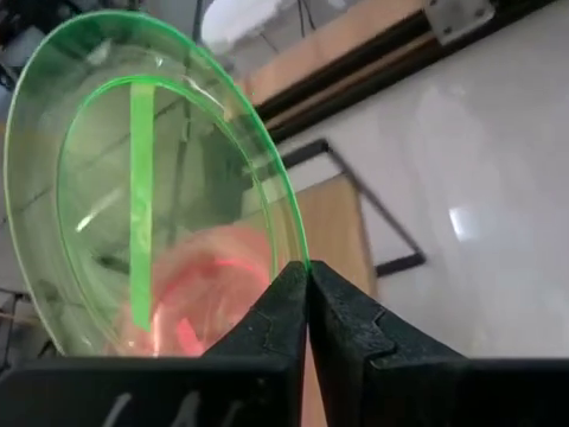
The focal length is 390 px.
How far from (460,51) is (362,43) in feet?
0.34

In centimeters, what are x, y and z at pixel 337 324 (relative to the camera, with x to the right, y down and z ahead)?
(1.0, 2.2, 7.6)

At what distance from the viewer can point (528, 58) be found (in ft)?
1.12

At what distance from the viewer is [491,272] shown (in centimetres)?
28.7

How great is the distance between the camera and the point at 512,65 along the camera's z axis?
34.6 centimetres

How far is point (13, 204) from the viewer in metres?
0.15

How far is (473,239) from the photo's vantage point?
0.997 ft

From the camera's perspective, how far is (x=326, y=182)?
207 millimetres

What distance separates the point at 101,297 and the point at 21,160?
2.53 inches

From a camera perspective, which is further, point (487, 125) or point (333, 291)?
point (487, 125)

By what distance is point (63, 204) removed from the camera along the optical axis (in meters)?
0.16

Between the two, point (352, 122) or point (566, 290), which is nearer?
point (566, 290)

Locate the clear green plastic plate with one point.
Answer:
(147, 190)

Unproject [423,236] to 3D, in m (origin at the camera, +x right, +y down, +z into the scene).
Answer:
(0.118, 0.020, 0.328)

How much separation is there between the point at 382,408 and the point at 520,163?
0.31m

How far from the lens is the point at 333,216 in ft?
0.64

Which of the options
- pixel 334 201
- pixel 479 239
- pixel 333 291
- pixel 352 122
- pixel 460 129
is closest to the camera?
pixel 333 291

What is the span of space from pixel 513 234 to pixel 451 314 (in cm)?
7.6
